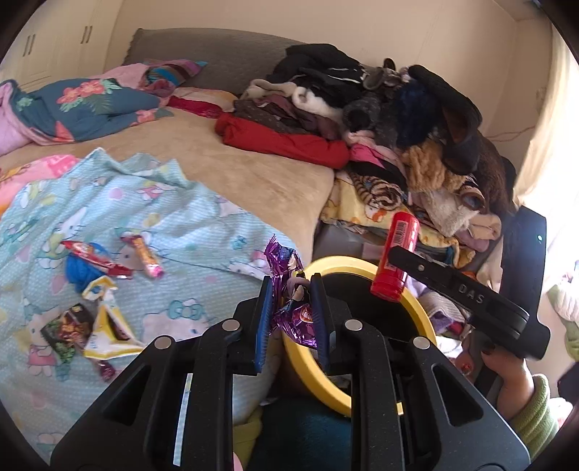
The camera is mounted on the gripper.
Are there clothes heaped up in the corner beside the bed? Yes, a big pile of clothes is heaped there.
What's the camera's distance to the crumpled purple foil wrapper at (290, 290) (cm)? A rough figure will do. It's 12cm away.
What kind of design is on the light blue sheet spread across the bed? It is printed with small cartoon-like figures and pastel shapes.
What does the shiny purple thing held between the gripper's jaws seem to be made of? It seems to be made of thin, crinkly foil or plastic film.
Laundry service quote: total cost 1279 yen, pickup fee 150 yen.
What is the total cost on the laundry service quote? 1279 yen
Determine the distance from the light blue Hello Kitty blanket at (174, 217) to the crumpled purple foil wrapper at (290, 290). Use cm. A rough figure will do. Around 30cm.
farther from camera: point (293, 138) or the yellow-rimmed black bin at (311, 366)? That would be point (293, 138).
